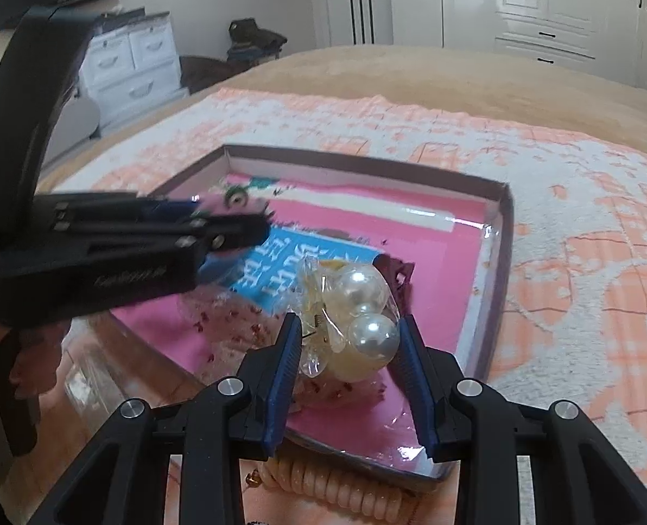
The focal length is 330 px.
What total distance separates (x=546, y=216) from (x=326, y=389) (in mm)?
238

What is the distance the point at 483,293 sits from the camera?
0.201 metres

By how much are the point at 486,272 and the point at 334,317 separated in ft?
0.483

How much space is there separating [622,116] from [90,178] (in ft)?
3.700

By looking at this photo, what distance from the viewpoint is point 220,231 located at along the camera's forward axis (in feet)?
0.487

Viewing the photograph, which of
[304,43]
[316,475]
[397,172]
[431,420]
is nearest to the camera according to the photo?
[431,420]

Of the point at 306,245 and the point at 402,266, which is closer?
the point at 402,266

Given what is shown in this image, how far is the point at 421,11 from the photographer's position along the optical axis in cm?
187.9

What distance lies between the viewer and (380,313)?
0.117 metres

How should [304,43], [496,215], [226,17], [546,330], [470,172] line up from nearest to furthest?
[546,330], [496,215], [470,172], [226,17], [304,43]

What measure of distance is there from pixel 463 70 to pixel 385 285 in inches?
37.35

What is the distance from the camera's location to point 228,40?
1980mm

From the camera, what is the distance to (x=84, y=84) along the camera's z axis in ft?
3.293

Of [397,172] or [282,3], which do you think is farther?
[282,3]

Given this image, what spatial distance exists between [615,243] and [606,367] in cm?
13.4

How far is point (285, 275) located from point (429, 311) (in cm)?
10.0

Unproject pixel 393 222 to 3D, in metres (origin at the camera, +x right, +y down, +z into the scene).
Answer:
(0.057, -0.032, 0.267)

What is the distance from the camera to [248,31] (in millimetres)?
1934

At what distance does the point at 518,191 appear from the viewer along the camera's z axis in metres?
0.276

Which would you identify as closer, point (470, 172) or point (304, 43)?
point (470, 172)

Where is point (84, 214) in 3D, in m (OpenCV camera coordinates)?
(-0.121, -0.022, 0.135)

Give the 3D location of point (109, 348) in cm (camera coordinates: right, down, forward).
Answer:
(-15.4, 6.4, 19.9)

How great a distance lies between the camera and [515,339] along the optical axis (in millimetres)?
169
